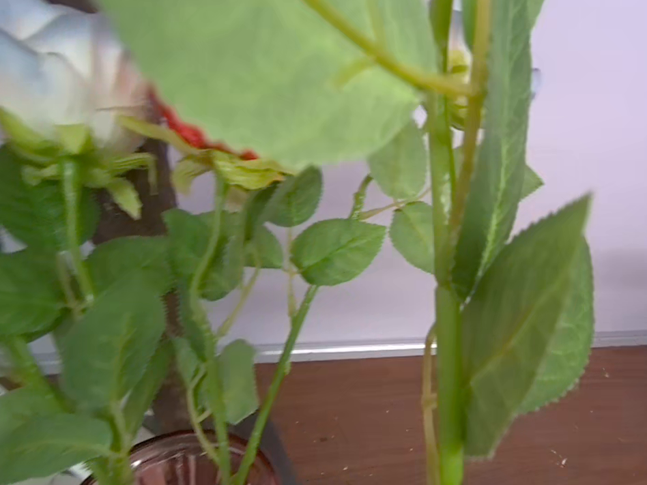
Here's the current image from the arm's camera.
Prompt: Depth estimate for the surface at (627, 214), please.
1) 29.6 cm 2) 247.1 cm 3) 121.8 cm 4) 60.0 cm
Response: 4

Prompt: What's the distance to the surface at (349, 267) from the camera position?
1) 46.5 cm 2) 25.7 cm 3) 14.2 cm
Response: 2

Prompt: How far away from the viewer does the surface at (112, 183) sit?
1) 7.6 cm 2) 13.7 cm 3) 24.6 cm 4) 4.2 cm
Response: 3

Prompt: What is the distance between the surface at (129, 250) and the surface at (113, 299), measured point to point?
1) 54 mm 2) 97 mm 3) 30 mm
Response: 3

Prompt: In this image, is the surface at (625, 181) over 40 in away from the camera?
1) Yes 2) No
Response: 2

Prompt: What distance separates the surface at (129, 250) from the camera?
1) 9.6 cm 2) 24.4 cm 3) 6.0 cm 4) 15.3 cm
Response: 2

